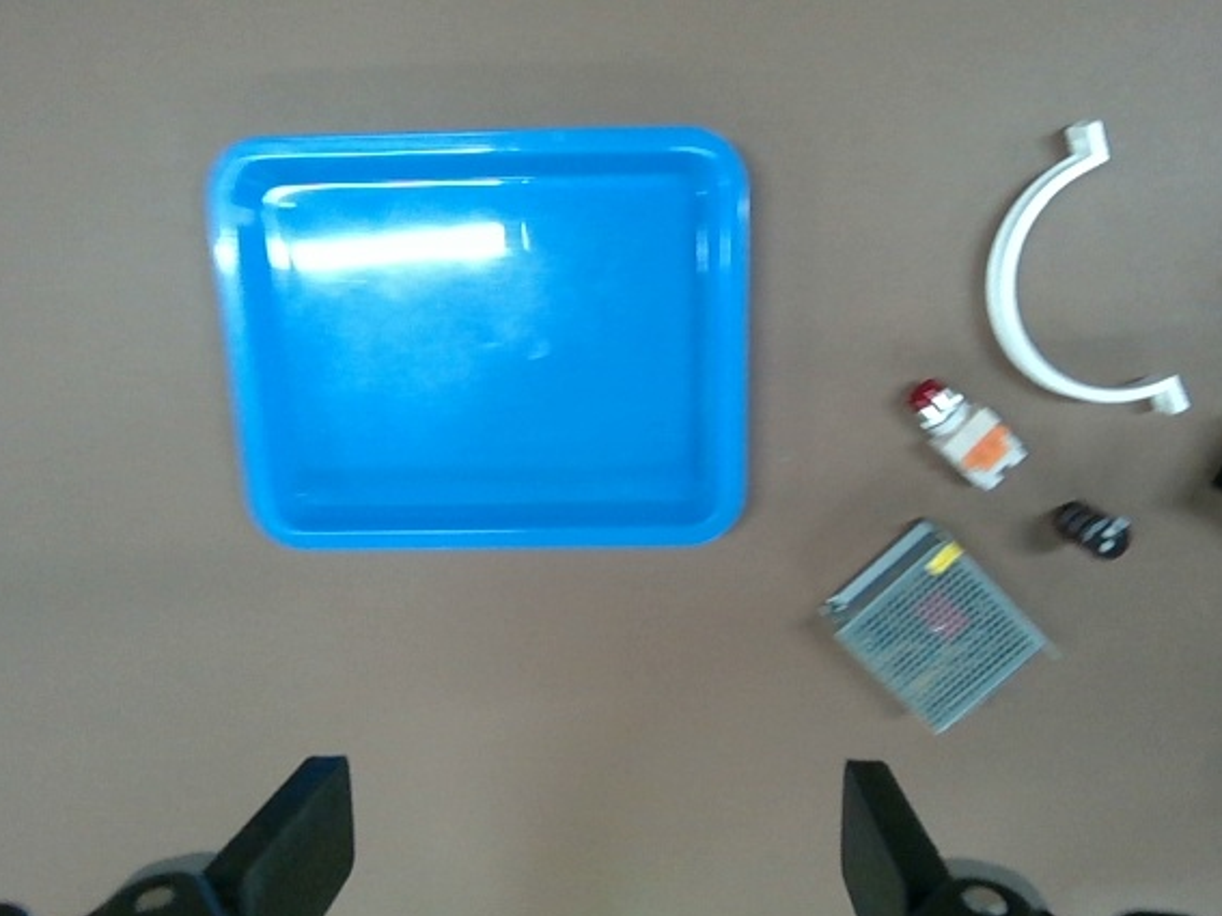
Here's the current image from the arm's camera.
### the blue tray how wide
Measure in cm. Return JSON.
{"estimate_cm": 33.7}

